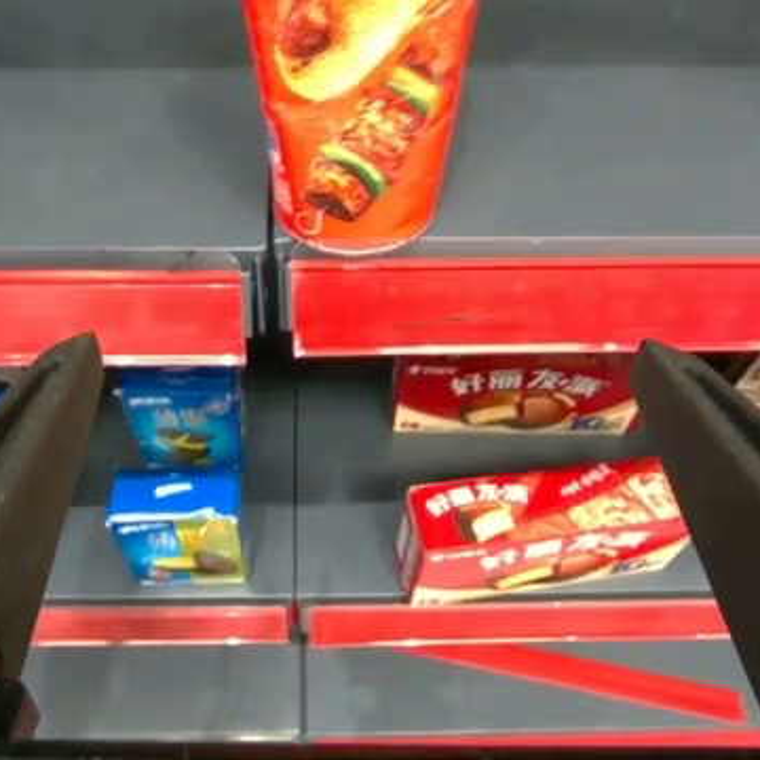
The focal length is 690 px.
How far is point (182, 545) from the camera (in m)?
0.535
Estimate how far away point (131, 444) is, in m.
0.670
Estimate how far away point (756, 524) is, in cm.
8.9
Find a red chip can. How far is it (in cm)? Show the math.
Position in the image: (357, 117)
Endpoints: (269, 127), (454, 127)
Size in pixels = 454 - 269 = 185 px
Actual size ≈ 6.6 cm
Distance from the camera = focal length · actual size / size in pixels = 690 · 6.6 / 185 = 24.6 cm
